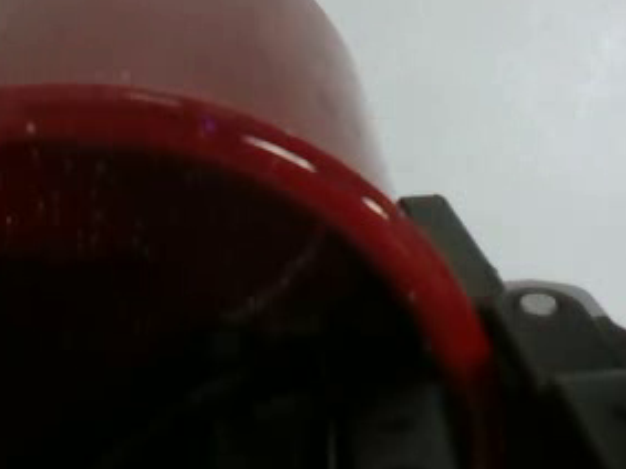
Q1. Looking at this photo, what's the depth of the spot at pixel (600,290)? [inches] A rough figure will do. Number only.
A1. 15

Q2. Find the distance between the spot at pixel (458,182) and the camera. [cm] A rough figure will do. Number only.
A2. 36

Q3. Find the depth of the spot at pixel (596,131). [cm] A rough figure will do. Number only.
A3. 36

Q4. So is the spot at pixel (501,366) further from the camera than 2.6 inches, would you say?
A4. yep

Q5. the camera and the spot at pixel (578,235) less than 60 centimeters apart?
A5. yep

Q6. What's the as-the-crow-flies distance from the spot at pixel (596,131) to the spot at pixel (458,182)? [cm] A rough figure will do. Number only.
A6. 4

